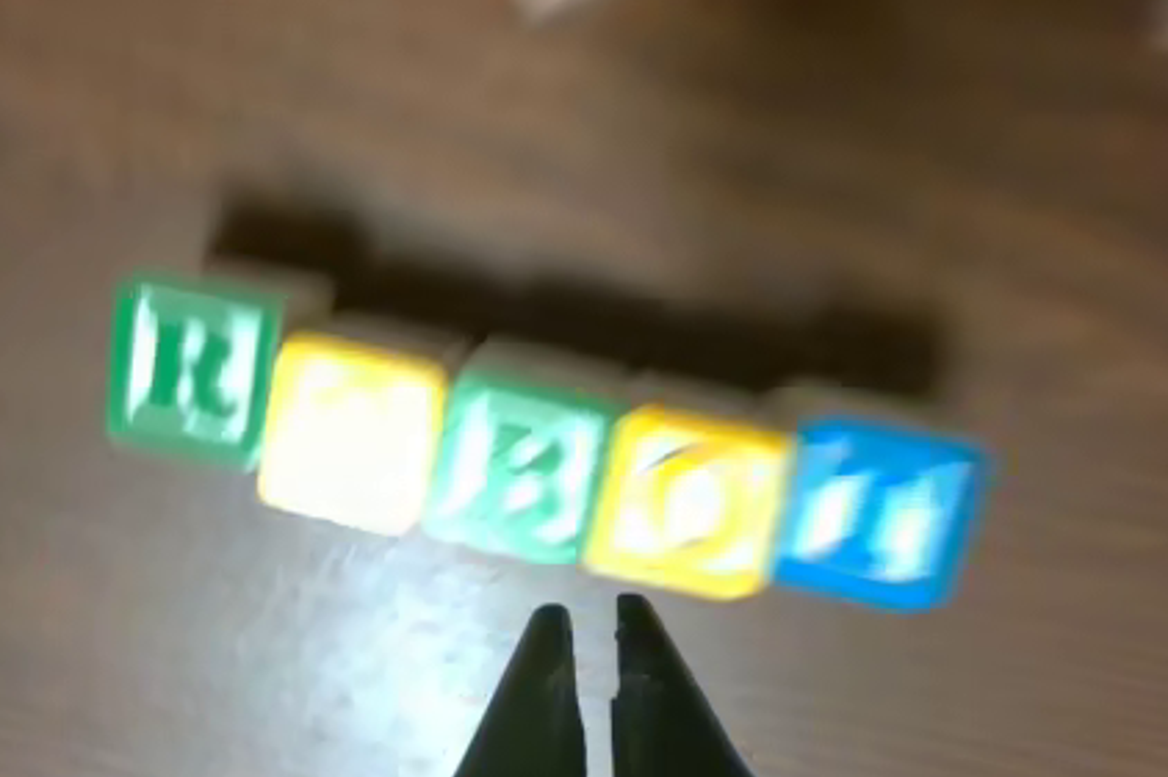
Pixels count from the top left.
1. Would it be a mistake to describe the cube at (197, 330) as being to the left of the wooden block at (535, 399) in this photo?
No
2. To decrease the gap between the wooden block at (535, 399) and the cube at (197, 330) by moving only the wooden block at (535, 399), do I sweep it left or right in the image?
Left
